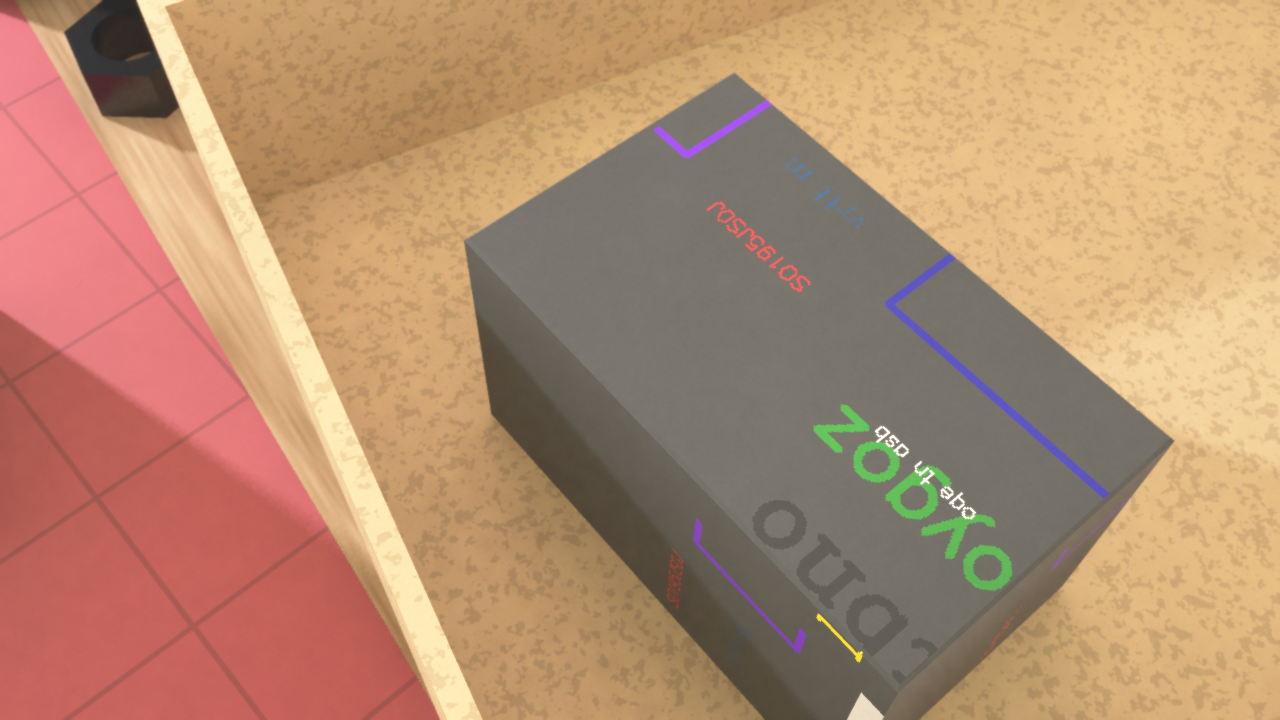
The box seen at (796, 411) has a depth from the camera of twenty-four centimetres.
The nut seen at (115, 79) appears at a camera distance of thirty-six centimetres.
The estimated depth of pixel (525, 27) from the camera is thirty-four centimetres.
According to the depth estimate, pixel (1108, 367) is thirty-three centimetres from the camera.
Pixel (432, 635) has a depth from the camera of twenty-one centimetres.
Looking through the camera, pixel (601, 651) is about twenty-eight centimetres away.
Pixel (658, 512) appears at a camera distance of twenty-five centimetres.
